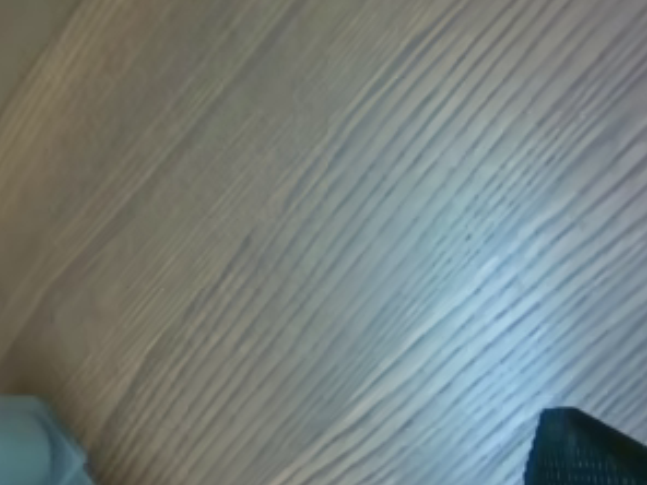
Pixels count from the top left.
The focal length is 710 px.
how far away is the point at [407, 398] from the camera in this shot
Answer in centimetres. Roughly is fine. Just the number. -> 43
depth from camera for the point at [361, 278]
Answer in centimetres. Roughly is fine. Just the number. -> 45
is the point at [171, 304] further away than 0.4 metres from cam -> Yes
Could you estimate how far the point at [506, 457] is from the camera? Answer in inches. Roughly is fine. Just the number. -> 16
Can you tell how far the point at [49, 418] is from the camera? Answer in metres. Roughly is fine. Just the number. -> 0.52
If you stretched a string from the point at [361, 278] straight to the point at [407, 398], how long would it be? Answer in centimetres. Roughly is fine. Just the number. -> 7
